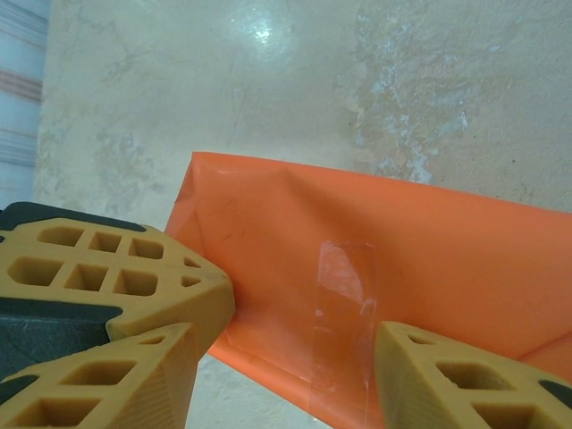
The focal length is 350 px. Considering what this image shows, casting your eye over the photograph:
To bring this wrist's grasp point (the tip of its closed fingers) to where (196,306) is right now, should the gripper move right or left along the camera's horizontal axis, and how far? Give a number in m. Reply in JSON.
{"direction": "left", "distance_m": 0.025}

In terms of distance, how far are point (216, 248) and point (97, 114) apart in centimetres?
40.3

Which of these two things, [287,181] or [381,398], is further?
[287,181]

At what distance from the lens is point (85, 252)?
0.326 feet

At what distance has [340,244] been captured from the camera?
4.02 inches

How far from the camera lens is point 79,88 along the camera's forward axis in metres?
0.469

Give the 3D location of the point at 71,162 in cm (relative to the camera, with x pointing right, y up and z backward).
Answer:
(-28.1, 6.6, -46.4)

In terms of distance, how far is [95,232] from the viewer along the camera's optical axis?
0.109 meters

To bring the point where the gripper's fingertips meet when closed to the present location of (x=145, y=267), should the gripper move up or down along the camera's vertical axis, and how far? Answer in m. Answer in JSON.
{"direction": "up", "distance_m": 0.018}

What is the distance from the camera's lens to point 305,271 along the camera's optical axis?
106 millimetres

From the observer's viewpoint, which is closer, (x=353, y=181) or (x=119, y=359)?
(x=119, y=359)

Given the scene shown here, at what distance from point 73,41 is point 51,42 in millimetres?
66

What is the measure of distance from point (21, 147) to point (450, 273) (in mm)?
643

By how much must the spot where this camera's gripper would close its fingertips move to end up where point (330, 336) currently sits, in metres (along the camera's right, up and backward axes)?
(0.013, -0.002, -0.009)

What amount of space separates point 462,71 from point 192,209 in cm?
20.0

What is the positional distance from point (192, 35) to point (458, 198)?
0.354 meters

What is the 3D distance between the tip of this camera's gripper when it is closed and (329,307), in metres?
0.017

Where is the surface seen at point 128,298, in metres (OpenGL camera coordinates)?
(-0.039, -0.022, -0.088)

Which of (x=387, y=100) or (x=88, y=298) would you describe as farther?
(x=387, y=100)

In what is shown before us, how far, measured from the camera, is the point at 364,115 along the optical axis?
0.851 feet

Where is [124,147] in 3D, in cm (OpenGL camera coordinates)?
(-18.5, 7.6, -40.6)

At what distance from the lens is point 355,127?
0.861ft

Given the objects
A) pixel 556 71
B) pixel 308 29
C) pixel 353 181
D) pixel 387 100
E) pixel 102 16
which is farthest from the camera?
pixel 102 16

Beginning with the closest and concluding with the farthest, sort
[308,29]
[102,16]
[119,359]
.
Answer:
1. [119,359]
2. [308,29]
3. [102,16]

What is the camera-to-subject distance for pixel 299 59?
0.958 feet

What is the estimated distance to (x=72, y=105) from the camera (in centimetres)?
47.3

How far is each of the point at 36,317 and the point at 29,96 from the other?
2.017ft
